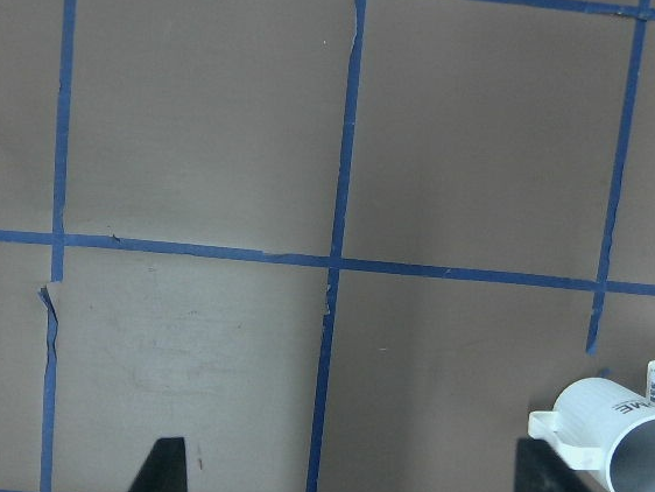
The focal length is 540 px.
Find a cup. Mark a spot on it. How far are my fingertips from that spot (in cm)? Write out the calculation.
Where the fingertips would meet: pixel (346, 451), depth ≈ 16.0 cm
Cup: pixel (608, 433), depth ≈ 40.6 cm
Ahead = object depth - fingertip depth = 40.6 - 16.0 = 24.6 cm
Right of the fingertips ≈ 21.7 cm
Down from the fingertips ≈ 7.5 cm
Distance = √(ahead² + right² + down²) = √(24.6² + 21.7² + 7.5²) = 33.6 cm
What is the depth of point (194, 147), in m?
0.46
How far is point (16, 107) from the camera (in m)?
0.45
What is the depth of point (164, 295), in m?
0.47
